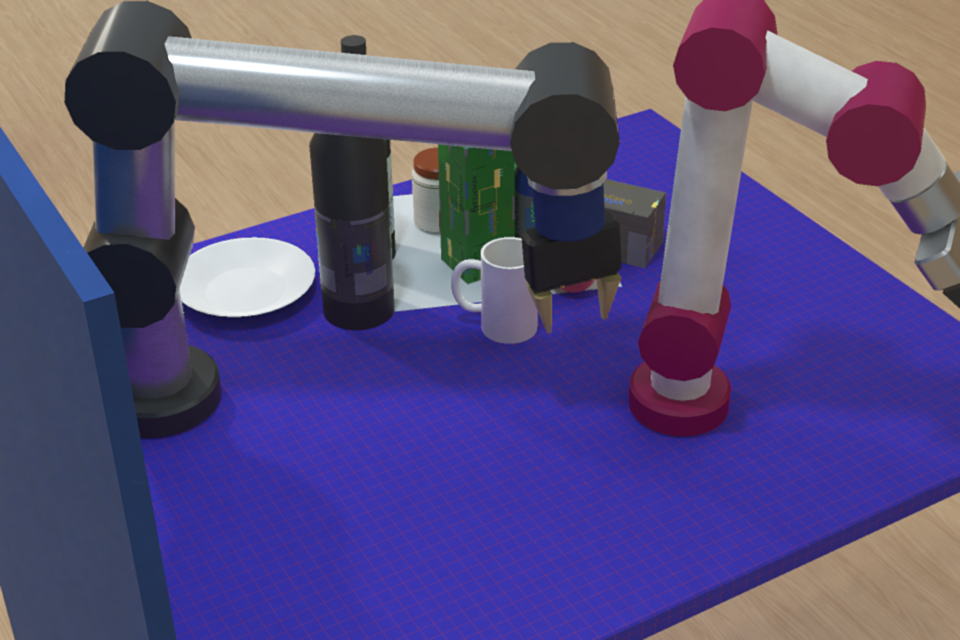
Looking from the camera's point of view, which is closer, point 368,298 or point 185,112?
point 185,112

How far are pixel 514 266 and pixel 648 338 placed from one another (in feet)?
0.874

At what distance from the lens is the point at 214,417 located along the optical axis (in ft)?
5.628

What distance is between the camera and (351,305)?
1.827 meters

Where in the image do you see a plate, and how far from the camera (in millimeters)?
(245,277), 1937 millimeters

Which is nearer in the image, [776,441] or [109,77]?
[109,77]

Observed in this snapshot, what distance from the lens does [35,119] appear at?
3.902m

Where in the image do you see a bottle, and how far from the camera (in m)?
(353,229), 1.765 m

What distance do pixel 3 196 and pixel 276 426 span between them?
64.9 centimetres

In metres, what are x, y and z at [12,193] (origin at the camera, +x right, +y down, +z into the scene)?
(-0.324, -0.088, 1.060)

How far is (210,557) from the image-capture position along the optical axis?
5.033ft

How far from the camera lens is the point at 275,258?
1958 mm

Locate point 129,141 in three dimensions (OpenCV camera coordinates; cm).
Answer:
(-33.9, -17.3, 148.1)

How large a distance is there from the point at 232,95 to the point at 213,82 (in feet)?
0.071

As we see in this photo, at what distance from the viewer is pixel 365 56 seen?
1.503m

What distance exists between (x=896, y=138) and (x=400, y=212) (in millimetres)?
827

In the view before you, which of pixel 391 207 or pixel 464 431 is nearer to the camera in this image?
pixel 464 431

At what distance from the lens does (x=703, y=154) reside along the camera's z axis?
4.913ft

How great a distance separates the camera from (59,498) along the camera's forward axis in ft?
4.344
